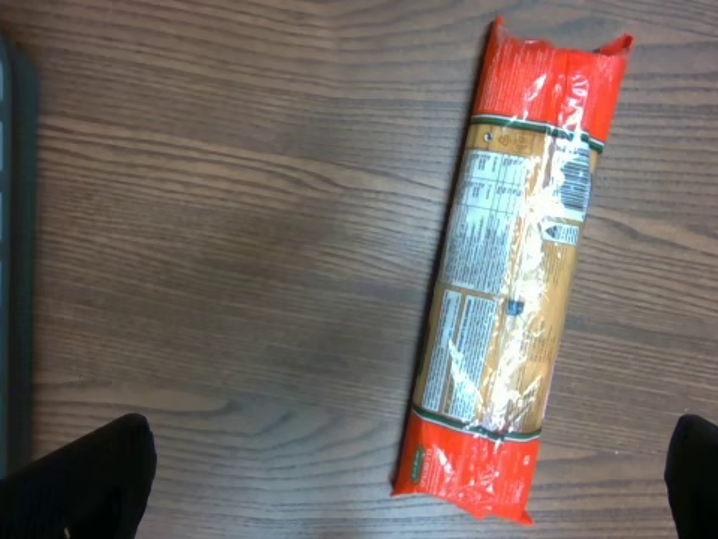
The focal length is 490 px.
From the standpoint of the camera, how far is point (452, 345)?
0.944 feet

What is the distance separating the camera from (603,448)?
0.323m

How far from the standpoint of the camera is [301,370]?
32.6 centimetres

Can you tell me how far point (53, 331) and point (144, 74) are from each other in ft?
0.574

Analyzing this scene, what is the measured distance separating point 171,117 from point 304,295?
0.455 feet

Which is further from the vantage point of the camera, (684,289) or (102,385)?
(102,385)

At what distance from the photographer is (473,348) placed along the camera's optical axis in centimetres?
28.3

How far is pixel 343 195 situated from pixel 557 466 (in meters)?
0.236

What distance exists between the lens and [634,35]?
296mm

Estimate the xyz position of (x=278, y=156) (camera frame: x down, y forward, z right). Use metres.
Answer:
(-0.071, 0.313, -0.050)

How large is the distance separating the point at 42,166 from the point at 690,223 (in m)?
0.421

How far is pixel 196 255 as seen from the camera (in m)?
0.322

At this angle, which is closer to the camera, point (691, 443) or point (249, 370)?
point (691, 443)

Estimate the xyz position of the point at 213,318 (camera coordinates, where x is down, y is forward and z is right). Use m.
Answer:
(0.032, 0.325, -0.094)

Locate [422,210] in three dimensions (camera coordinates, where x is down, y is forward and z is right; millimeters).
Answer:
(-38, 312, 42)

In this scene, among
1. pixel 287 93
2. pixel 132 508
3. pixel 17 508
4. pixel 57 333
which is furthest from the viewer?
pixel 57 333

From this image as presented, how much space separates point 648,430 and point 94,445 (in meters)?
0.352

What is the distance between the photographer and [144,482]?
0.318 ft

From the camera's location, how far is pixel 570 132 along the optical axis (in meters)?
0.266

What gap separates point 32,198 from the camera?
12.71 inches

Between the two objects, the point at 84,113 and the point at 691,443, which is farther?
the point at 84,113

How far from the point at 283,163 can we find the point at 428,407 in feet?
0.582

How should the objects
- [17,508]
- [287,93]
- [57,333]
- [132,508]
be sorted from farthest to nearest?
[57,333], [287,93], [132,508], [17,508]
